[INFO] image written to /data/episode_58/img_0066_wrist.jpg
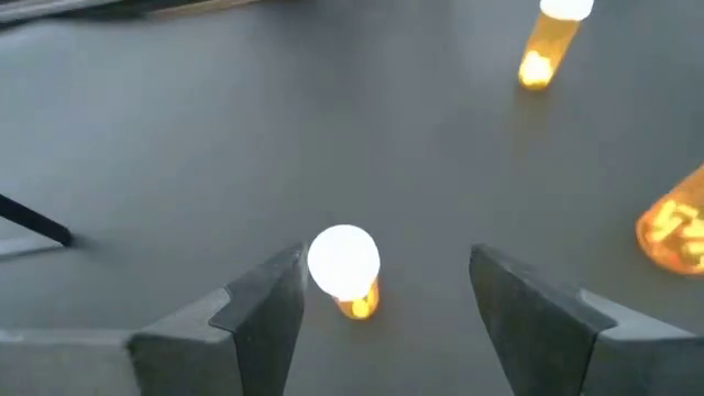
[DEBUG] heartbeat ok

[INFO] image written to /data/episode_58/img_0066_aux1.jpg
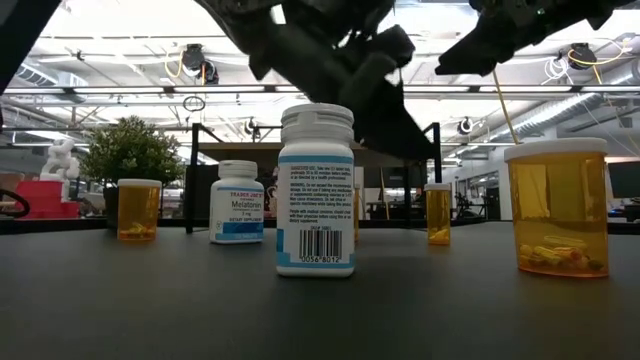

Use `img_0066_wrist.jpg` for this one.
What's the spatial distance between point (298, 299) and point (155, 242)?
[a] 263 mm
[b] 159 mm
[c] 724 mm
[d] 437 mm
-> b
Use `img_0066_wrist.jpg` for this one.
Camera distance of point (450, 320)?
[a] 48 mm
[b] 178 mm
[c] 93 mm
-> b
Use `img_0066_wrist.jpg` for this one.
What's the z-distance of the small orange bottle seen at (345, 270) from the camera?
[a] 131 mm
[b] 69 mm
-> a
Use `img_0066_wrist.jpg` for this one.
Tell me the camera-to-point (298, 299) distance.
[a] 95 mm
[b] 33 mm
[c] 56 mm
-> a
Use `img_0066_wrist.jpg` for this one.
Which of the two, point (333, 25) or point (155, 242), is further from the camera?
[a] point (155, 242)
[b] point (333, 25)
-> b
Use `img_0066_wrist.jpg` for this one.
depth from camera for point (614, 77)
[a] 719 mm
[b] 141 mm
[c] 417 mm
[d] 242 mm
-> d
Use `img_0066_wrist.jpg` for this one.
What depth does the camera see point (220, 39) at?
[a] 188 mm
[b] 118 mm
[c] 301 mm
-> c
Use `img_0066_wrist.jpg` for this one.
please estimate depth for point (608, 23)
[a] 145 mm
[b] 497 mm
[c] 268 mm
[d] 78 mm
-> c
